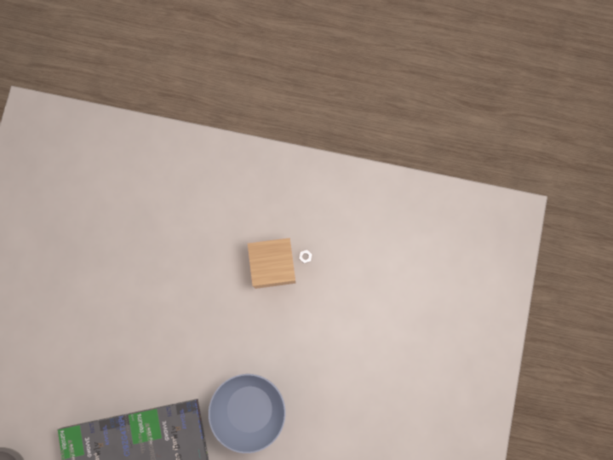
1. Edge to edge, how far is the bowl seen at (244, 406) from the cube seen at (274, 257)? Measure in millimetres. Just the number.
114
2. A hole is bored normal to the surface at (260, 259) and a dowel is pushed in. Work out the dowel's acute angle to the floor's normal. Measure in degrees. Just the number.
0
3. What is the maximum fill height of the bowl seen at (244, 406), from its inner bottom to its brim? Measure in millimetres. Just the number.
45
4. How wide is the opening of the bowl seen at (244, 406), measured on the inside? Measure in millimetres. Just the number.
97
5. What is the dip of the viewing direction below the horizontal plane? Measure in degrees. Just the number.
81
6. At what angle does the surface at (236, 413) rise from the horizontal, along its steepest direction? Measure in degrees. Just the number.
0
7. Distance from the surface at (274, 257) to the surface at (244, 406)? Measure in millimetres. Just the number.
209
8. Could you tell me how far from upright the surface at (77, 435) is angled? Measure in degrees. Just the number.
90
